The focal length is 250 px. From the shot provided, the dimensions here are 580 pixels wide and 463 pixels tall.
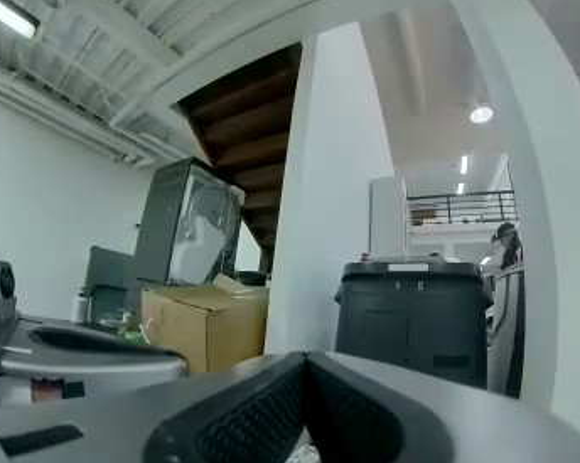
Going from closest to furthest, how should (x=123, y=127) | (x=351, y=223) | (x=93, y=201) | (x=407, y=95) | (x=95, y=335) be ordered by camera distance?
(x=95, y=335), (x=351, y=223), (x=123, y=127), (x=93, y=201), (x=407, y=95)

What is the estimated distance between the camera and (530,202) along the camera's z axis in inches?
19.65

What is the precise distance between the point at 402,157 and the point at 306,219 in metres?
5.210

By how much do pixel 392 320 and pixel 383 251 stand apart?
1.147 meters

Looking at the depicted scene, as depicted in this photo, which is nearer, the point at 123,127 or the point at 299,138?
the point at 299,138

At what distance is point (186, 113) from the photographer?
87.03 inches

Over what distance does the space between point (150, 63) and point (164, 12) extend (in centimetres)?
40.8

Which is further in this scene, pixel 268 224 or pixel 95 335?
pixel 268 224

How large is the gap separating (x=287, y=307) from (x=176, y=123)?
2.258 metres

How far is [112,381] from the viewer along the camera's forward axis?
9.7cm

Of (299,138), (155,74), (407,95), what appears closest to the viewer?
(299,138)

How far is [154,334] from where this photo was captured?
964mm

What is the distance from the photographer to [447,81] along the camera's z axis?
3.993m

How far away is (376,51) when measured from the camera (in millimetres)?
3821

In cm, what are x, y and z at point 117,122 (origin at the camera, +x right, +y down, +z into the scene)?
(-178.3, -111.8, 224.8)

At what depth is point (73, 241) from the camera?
2.471m

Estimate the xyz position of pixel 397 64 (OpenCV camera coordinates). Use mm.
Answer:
(1930, -3074, 3959)

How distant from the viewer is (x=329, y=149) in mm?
1312

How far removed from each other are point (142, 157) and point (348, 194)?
8.899 ft

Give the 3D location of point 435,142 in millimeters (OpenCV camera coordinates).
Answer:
(3182, -1973, 4938)

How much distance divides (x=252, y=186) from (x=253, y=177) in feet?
0.296

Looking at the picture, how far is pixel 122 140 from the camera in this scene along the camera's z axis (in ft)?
8.537

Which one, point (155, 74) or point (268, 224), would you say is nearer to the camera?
point (155, 74)
